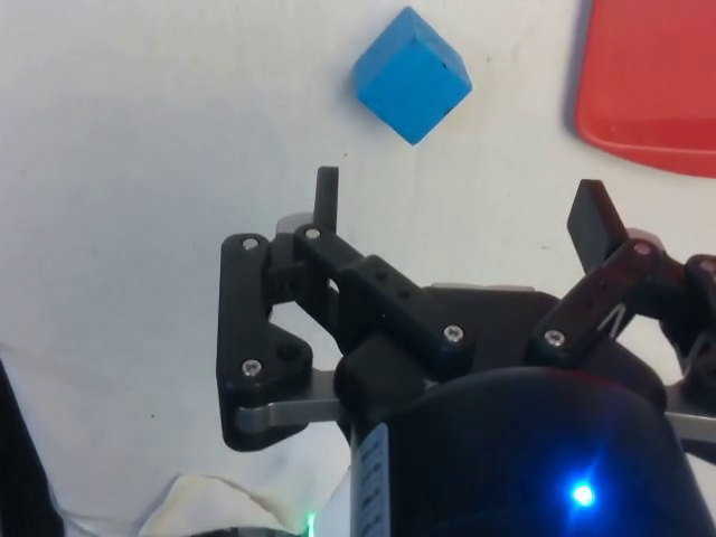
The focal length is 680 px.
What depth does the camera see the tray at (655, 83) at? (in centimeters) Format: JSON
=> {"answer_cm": 44.7}
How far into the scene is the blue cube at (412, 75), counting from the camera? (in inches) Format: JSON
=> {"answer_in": 15.7}
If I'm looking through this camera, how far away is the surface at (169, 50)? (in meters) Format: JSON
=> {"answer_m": 0.439}
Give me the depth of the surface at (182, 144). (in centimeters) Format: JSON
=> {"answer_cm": 47.9}
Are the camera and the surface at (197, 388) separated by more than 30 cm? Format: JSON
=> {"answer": true}
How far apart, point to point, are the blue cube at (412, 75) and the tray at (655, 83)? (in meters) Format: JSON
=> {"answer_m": 0.169}
